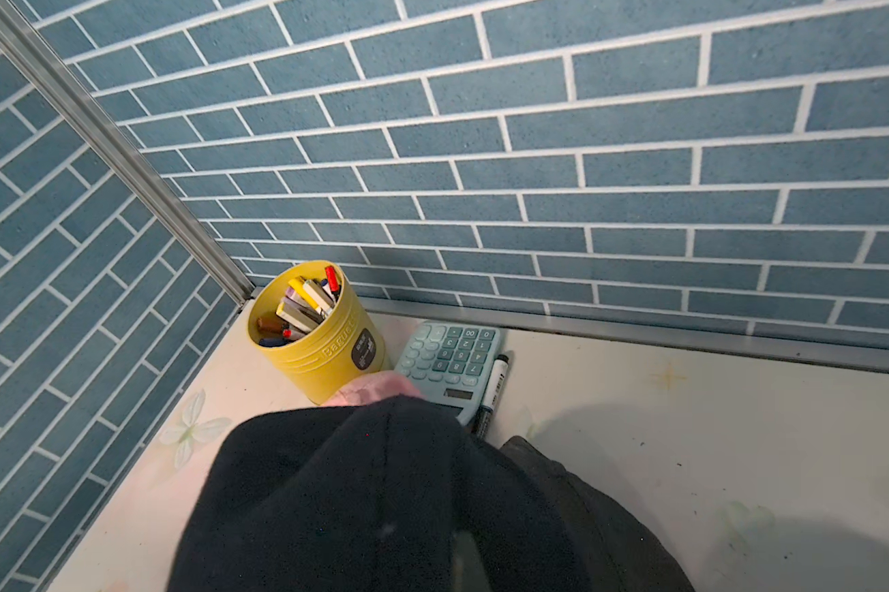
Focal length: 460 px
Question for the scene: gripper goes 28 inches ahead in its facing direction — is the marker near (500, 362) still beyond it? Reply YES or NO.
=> NO
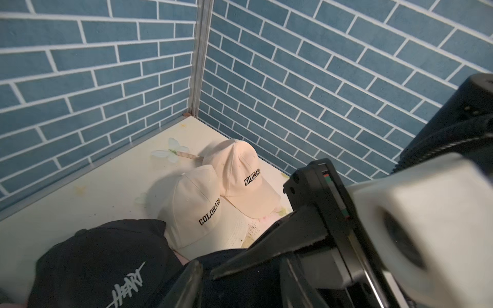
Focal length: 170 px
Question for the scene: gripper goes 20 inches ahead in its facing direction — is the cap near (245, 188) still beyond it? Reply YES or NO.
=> NO
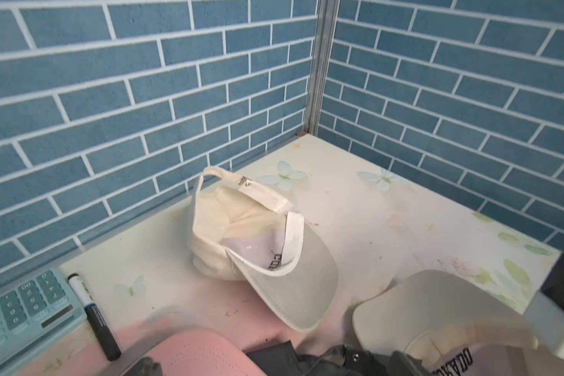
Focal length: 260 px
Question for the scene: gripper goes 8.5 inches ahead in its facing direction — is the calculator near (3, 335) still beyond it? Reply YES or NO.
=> NO
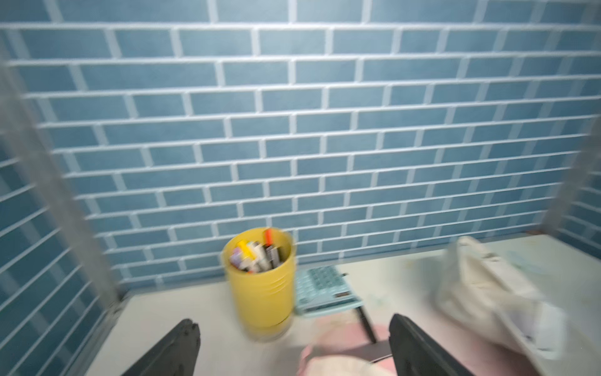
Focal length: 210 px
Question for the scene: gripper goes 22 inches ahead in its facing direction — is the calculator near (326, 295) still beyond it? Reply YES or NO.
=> NO
